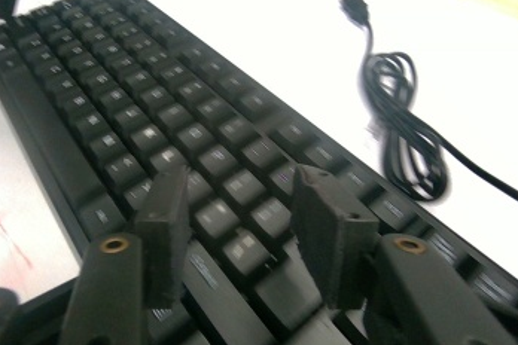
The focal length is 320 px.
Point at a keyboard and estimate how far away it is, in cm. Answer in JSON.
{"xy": [130, 103], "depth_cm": 17.9}
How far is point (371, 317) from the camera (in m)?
0.07
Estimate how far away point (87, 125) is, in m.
0.17
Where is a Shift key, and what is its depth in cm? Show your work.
Position in the image: (218, 304)
Edges: (201, 318), (235, 291)
Span in the image = sqrt((235 - 201)**2 + (318 - 291)**2) = 43 px
Real span ~ 1.5 cm
Distance = focal length * real span / span in the image = 320 * 1.5 / 43 = 11.2 cm
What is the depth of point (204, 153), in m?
0.16
